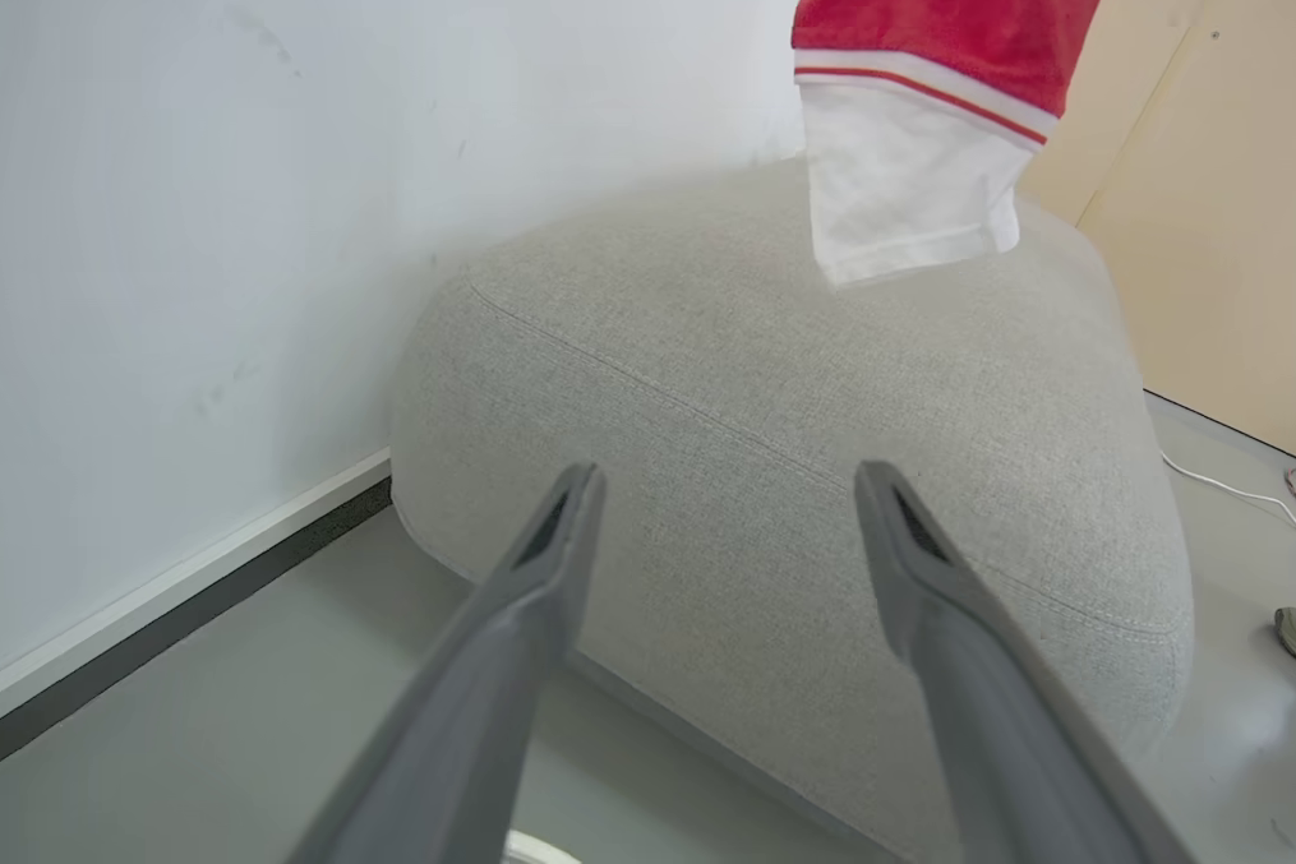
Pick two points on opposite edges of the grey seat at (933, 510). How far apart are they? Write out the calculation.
Real size ≈ 50.6 cm
Endpoints: (505, 245), (1189, 669)
Apparent size = √((1189 - 505)² + (669 - 245)²) = 805 px
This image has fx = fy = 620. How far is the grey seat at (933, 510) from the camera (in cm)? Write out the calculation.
Distance = focal length × real size / apparent size = 620 × 50.6 / 805 = 39.0 cm
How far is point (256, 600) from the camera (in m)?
0.526
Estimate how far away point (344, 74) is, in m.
0.404
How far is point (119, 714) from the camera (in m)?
0.425
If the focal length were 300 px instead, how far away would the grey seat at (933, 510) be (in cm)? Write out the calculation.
Distance = focal length × real size / apparent size = 300 × 50.6 / 805 = 18.9 cm
